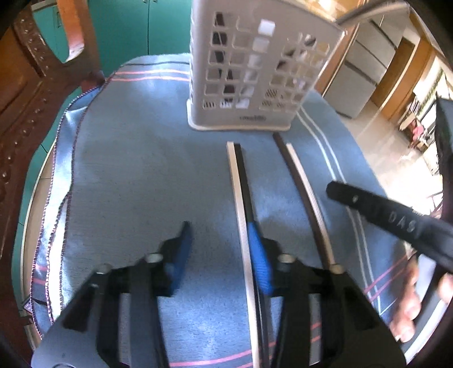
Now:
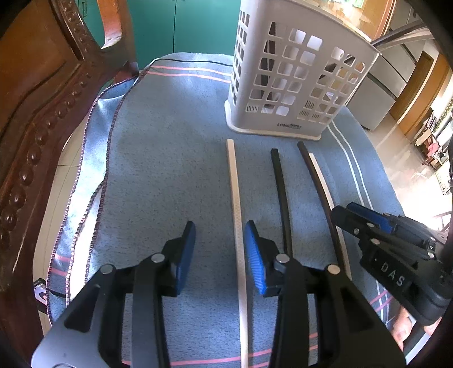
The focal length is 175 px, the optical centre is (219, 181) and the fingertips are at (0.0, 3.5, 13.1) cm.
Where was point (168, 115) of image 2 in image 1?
[129, 121]
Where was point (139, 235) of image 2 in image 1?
[103, 240]
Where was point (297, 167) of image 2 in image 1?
[263, 160]
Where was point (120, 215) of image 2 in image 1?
[85, 222]
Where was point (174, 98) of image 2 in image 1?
[136, 103]
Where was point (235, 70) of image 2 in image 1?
[190, 67]
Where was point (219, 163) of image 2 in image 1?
[178, 164]
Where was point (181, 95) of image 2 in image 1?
[143, 99]
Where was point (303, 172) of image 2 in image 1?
[271, 165]
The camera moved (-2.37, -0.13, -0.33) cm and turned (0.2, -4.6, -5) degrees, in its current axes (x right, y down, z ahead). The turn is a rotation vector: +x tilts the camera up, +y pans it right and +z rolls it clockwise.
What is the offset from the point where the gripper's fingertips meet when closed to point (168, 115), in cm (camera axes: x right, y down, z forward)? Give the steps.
Same point in image 1: (129, 121)
Lens distortion: too large to triangulate
Depth ≈ 17.8 cm
Right of the camera ≈ -5.7 cm
Down from the camera ≈ -7.3 cm
From the fingertips = (right, down, depth) - fingertips = (-5.7, -7.3, 17.8) - (0.0, 3.5, 13.1) = (-5.7, -10.8, 4.7) cm
Would the fingertips close on that exact spot? no
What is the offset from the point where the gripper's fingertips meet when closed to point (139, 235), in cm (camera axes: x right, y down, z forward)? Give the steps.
Same point in image 1: (103, 240)
Lens distortion: too large to triangulate
Depth ≈ 11.5 cm
Right of the camera ≈ -5.9 cm
Down from the camera ≈ 4.0 cm
From the fingertips = (right, down, depth) - fingertips = (-5.9, 4.0, 11.5) - (0.0, 3.5, 13.1) = (-5.9, 0.5, -1.6) cm
Would the fingertips close on that exact spot? no
